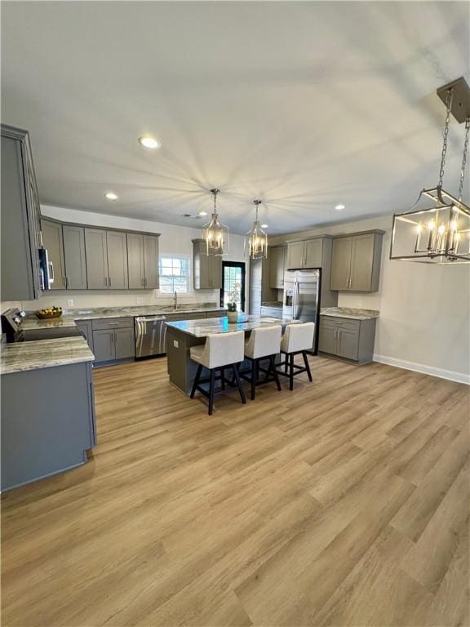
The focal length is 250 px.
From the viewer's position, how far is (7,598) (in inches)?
48.7

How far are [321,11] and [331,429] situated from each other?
3.10m

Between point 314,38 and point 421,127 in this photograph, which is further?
point 421,127

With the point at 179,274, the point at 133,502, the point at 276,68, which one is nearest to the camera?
the point at 276,68

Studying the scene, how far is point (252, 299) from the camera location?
729cm

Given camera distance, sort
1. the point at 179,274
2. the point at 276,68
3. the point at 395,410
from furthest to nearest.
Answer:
the point at 179,274, the point at 395,410, the point at 276,68

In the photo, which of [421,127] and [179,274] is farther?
[179,274]

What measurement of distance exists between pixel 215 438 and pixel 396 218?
100 inches

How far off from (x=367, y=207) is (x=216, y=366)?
143 inches

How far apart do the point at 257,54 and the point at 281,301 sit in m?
5.77

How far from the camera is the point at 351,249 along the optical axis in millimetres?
5066

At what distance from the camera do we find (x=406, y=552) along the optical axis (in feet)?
4.90

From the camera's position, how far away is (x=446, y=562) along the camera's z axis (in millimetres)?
1445

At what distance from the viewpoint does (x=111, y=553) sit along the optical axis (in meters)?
1.46

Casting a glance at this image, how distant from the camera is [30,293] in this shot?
6.60 feet

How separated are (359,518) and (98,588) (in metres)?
1.58

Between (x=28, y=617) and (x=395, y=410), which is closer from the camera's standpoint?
(x=28, y=617)

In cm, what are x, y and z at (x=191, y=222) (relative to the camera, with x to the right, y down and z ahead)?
(-93, -193, 541)

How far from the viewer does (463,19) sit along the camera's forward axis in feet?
3.99

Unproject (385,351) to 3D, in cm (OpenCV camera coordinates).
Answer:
(293, 74, 495)

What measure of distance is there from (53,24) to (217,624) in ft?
9.63

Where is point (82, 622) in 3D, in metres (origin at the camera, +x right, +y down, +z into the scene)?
(-0.69, 1.40, 1.15)

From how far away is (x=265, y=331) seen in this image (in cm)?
329
